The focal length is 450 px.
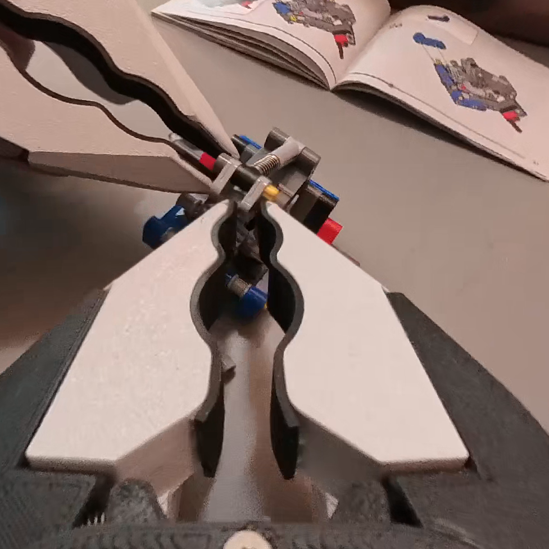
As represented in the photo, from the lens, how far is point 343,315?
0.091m

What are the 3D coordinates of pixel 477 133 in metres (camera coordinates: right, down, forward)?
(0.113, -0.081, 0.258)

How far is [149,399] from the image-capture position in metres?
0.072

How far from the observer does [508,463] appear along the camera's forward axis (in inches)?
2.66

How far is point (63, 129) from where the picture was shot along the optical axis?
13.2cm

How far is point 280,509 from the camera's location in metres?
0.155

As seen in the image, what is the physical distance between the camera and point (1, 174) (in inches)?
8.21

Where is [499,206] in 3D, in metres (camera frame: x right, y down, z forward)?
(0.114, -0.036, 0.239)

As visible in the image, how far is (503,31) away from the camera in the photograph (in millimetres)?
321

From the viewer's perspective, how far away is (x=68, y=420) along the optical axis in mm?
69

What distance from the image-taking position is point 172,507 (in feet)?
0.483

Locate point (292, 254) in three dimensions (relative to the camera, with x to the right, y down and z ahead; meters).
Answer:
(0.004, -0.005, 0.107)

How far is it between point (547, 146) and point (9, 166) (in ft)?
0.957
